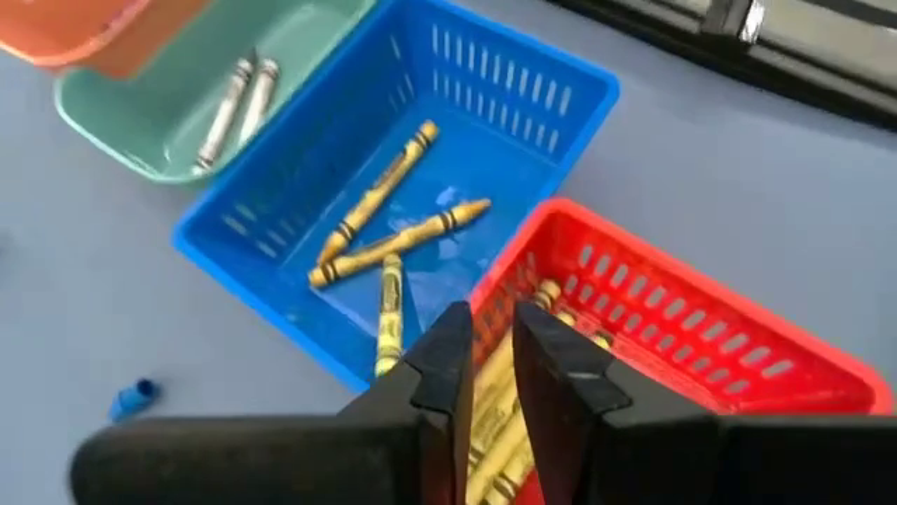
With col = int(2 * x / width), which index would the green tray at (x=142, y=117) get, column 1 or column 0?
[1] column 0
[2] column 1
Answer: [1]
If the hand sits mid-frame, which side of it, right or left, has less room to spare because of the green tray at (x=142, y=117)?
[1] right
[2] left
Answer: [2]
